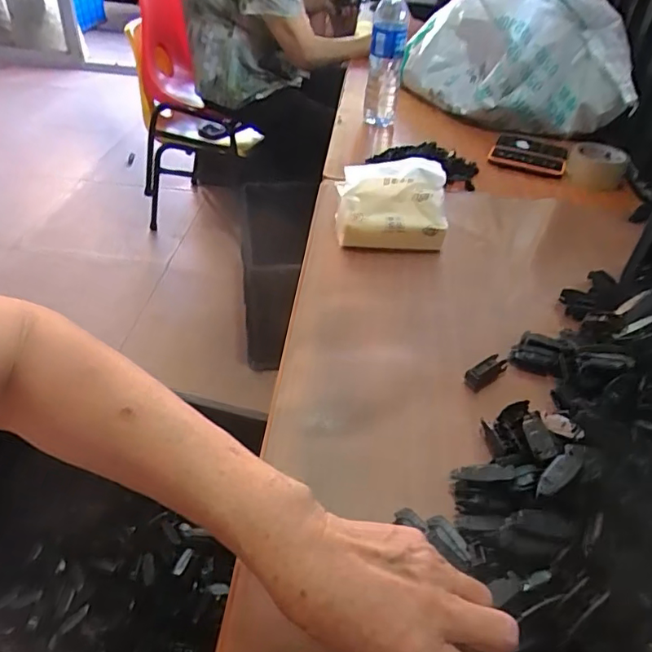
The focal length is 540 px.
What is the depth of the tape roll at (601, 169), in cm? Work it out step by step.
Edges: (566, 165), (628, 165)
Physical size ≈ 11.1 cm
Size in the image = 628 − 566 = 62 px
Distance = focal length × physical size / size in the image = 540 × 11.1 / 62 = 96.7 cm
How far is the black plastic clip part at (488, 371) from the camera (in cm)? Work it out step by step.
Edges: (466, 385), (506, 359)
Physical size ≈ 4.7 cm
Size in the image = √((506 − 466)² + (385 − 359)²) = 48 px
Distance = focal length × physical size / size in the image = 540 × 4.7 / 48 = 52.9 cm
